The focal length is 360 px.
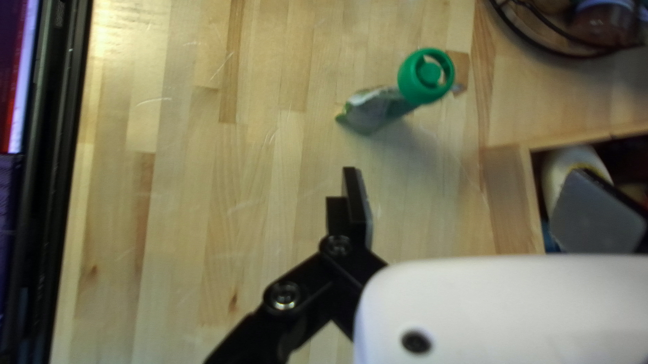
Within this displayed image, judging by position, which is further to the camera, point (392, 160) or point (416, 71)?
point (392, 160)

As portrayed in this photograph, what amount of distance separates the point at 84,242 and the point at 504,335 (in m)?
0.373

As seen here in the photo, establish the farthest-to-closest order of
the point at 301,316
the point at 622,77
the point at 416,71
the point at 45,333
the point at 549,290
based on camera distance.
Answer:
1. the point at 622,77
2. the point at 45,333
3. the point at 416,71
4. the point at 301,316
5. the point at 549,290

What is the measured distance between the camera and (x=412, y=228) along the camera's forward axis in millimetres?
370

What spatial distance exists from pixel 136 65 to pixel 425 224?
0.328m

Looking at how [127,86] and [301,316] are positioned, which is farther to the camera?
[127,86]

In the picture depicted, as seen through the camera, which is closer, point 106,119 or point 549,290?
point 549,290

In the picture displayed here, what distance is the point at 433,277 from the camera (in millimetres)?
76

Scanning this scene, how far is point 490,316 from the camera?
0.221 feet

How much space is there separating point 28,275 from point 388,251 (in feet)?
1.108

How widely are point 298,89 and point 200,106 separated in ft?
0.319

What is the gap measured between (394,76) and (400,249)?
0.590 ft

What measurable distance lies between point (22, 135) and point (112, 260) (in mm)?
136

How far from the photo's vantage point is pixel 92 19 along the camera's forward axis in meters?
0.338

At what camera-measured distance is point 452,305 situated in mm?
70

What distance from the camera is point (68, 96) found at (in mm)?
330

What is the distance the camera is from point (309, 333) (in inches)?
4.02

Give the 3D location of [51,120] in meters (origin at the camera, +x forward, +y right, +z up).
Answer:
(0.323, -0.243, 0.051)

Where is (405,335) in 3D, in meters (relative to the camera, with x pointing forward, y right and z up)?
(0.066, 0.016, -0.030)

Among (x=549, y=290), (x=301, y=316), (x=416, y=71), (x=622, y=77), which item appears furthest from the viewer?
(x=622, y=77)

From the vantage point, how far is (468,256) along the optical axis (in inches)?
14.85

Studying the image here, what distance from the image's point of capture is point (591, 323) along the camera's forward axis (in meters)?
0.066

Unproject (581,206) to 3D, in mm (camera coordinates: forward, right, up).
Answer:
(135, 100, -11)
